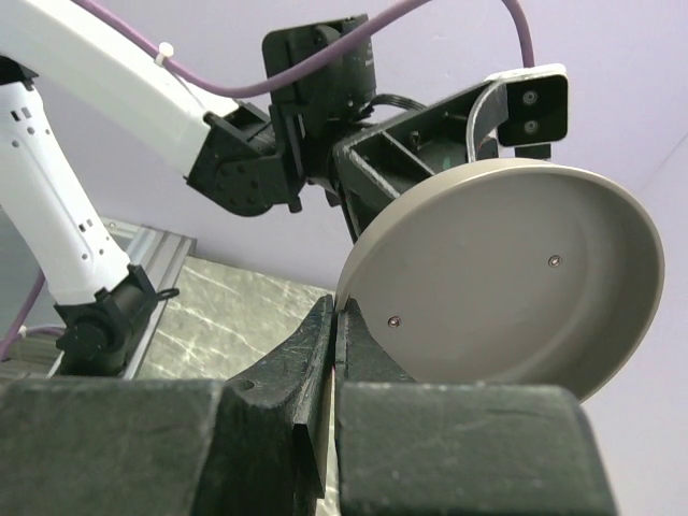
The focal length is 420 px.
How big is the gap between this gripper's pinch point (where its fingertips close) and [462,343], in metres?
0.05

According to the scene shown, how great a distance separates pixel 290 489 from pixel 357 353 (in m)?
0.04

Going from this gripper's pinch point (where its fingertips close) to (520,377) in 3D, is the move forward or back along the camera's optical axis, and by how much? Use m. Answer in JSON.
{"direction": "forward", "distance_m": 0.020}

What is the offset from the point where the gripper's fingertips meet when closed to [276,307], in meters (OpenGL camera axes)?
(-0.120, -0.069, -0.560)

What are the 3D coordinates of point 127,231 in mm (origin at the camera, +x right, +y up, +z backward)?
(-382, 41, -715)

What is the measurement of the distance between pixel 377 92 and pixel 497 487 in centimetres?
65.0

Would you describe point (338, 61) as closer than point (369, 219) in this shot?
No

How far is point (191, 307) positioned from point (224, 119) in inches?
16.37

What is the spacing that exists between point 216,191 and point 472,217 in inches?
8.69

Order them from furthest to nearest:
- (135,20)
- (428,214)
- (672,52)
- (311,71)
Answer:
(672,52)
(135,20)
(311,71)
(428,214)

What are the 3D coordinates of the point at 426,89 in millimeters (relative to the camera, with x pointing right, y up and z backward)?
(110, 246, -624)

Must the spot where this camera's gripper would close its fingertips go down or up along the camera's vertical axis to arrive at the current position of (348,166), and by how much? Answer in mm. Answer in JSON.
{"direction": "up", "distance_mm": 60}

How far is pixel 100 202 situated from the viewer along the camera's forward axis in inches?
27.85

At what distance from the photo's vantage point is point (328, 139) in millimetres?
283

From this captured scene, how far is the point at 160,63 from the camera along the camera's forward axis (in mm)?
297

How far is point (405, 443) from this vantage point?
0.03 meters

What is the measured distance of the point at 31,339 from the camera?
0.51 meters

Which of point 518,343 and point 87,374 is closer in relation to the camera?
point 518,343

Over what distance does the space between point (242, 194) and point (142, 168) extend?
46.4 centimetres

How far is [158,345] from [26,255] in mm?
246

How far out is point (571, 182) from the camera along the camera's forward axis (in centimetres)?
12.5

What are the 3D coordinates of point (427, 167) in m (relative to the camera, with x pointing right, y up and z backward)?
(0.033, 0.039, -0.186)

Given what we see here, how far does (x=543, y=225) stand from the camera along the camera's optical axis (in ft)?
0.45

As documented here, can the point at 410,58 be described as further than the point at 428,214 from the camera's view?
Yes

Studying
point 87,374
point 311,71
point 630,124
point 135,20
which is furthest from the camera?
point 630,124

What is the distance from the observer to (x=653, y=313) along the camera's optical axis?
139 mm

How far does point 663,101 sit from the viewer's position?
656 mm
